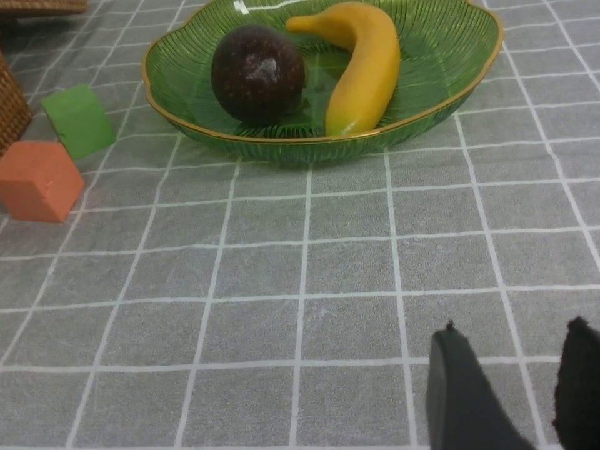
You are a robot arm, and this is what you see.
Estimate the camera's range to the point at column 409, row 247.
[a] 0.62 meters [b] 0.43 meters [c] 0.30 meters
c
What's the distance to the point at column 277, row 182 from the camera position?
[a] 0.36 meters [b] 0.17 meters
a
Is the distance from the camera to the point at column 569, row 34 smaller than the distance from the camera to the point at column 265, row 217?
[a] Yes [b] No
b
